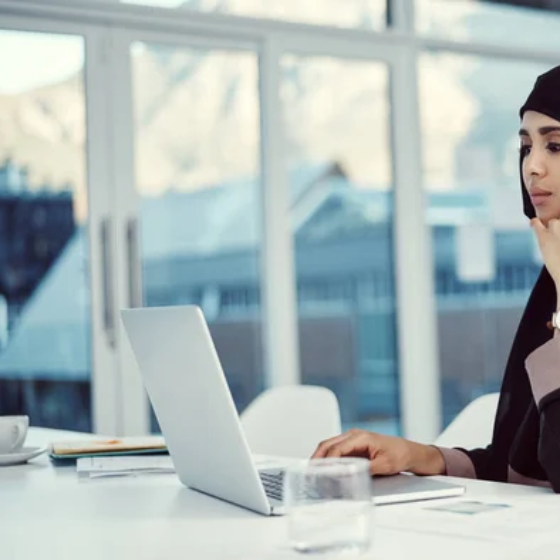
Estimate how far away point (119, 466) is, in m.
1.977
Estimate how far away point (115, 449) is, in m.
2.133
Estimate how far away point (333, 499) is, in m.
1.074
